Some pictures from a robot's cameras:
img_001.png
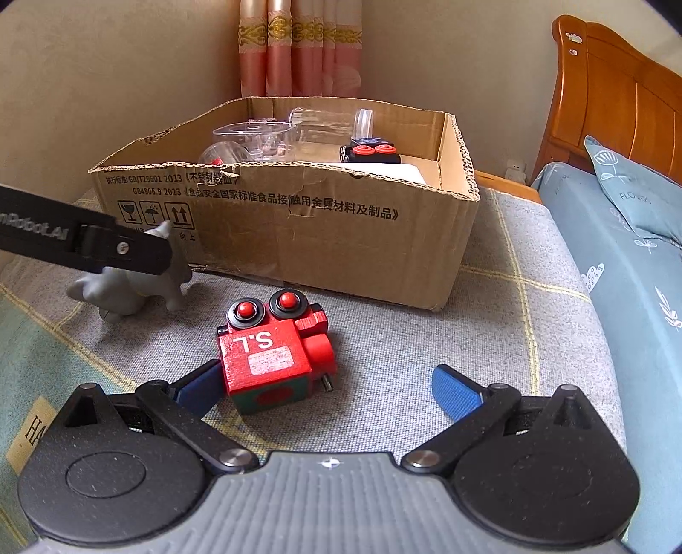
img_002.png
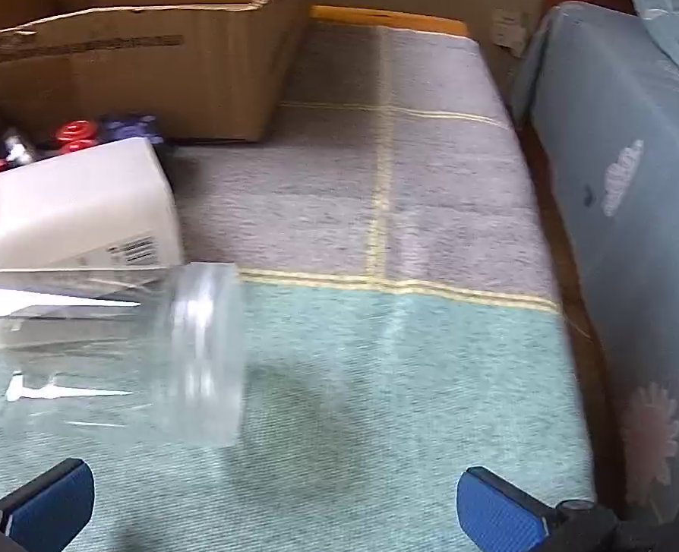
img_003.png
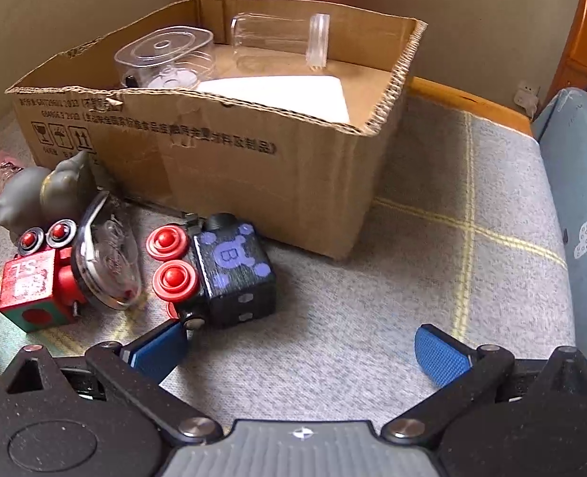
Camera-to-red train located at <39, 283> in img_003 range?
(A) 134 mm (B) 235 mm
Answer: (A) 134 mm
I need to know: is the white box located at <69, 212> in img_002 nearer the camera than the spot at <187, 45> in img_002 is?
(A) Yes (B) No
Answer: (A) Yes
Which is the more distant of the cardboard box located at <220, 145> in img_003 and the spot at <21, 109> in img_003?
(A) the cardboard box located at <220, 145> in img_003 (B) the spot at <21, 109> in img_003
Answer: (B) the spot at <21, 109> in img_003
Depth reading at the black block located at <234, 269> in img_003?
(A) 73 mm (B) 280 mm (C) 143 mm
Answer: (C) 143 mm
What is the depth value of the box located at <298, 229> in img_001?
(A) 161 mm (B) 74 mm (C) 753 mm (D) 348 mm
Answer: (A) 161 mm
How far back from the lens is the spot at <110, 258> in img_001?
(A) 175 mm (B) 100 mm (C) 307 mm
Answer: (B) 100 mm
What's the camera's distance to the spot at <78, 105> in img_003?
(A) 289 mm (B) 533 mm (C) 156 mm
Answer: (C) 156 mm
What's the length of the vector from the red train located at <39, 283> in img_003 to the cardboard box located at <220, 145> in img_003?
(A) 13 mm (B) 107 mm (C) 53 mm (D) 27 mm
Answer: (B) 107 mm
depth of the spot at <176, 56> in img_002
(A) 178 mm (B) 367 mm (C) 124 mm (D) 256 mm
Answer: (D) 256 mm
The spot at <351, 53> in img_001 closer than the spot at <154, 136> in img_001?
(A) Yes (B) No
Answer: (B) No
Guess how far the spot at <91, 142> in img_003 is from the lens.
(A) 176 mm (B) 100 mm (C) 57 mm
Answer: (A) 176 mm
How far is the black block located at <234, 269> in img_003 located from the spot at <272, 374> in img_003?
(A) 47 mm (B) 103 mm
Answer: (A) 47 mm
